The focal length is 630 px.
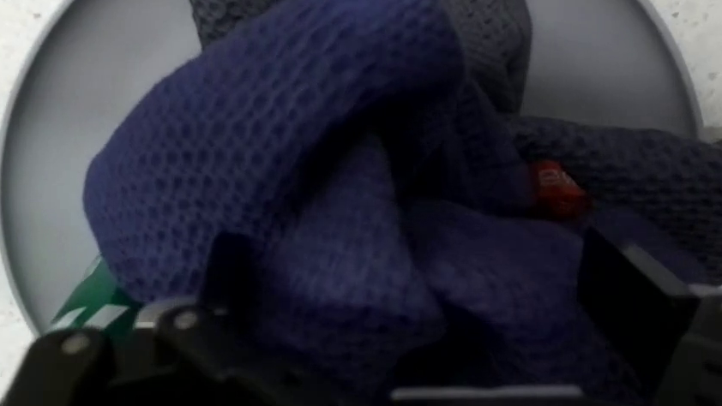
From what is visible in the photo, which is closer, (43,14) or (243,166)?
(243,166)

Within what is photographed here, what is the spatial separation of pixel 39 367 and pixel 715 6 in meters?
0.24

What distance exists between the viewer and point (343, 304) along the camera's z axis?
0.13 metres

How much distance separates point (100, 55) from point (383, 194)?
131mm

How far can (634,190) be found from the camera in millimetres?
218

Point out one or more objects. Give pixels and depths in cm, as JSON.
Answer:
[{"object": "small red tag", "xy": [558, 189], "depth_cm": 21.3}]

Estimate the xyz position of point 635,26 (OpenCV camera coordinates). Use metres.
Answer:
(0.091, -0.059, 0.220)

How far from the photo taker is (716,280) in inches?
9.56

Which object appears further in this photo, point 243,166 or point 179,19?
point 179,19

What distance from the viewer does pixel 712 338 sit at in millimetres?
106

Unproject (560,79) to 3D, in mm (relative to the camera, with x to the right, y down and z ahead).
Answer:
(71, -45, 232)

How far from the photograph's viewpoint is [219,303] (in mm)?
117

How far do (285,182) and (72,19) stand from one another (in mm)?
116

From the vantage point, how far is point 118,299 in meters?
0.19

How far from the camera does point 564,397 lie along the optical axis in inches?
3.79

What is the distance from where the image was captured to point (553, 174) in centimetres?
21.4
